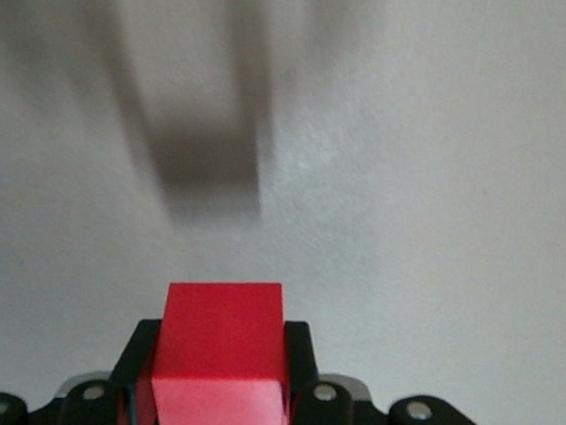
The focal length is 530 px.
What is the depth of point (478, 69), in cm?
16.7
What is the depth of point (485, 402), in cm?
27.4
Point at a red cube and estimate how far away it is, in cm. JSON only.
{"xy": [221, 368], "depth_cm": 12.8}
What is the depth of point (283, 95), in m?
0.17
